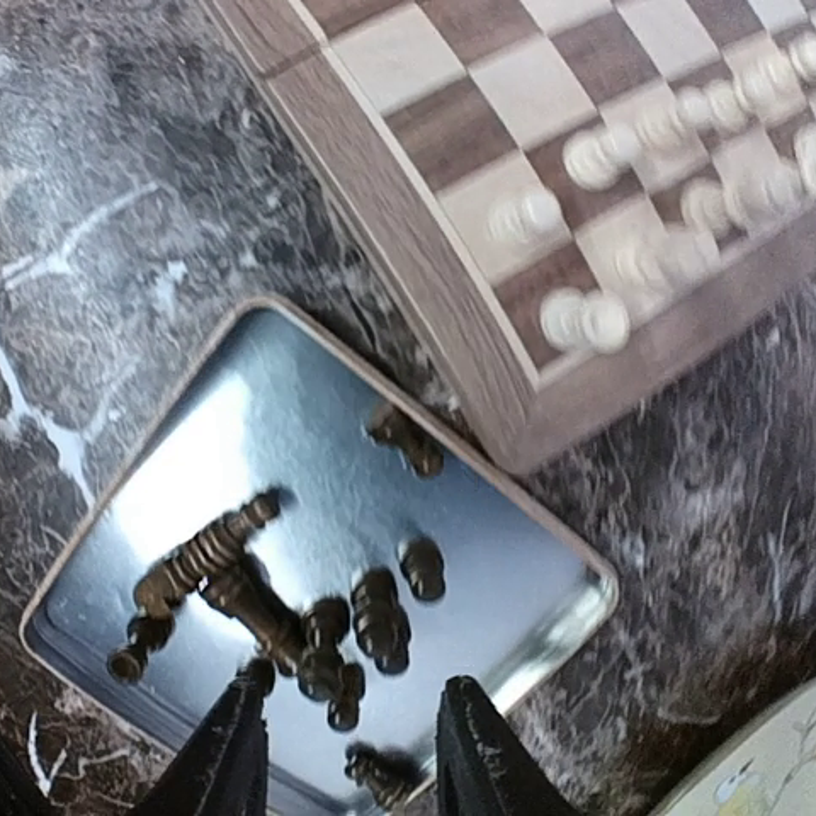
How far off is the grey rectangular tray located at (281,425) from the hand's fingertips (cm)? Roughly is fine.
11 cm
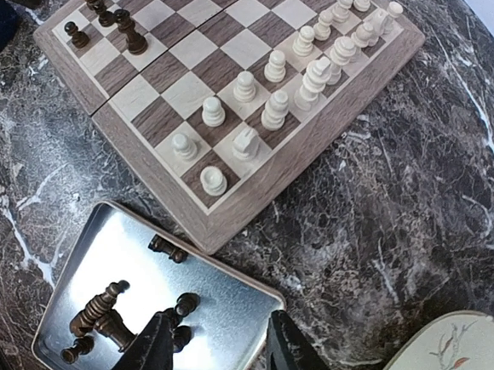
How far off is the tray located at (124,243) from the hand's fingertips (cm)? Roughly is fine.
15 cm
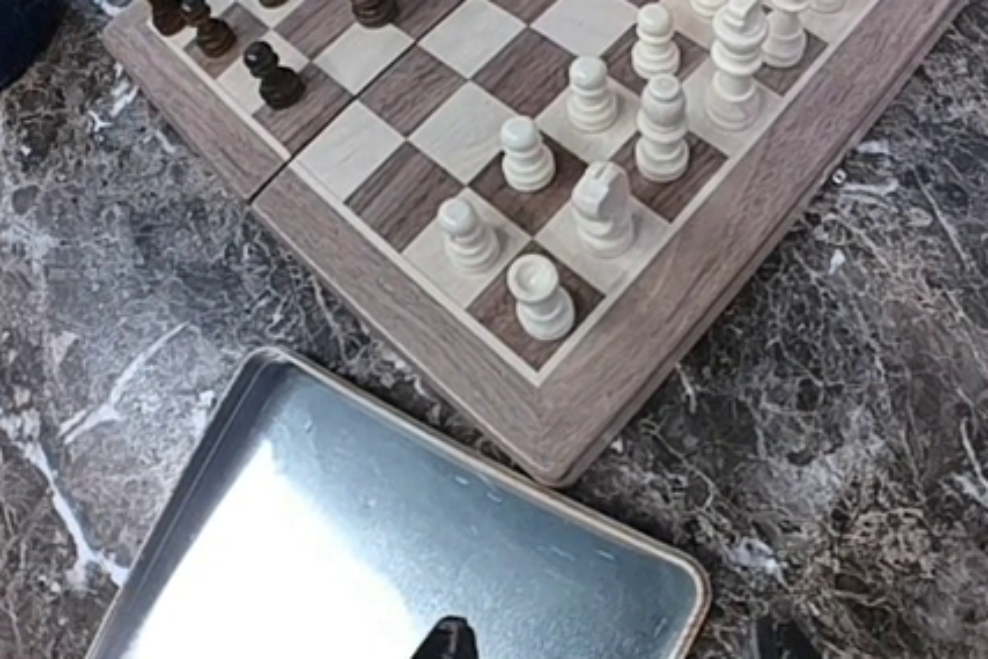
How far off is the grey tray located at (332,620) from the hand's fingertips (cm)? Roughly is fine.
17 cm
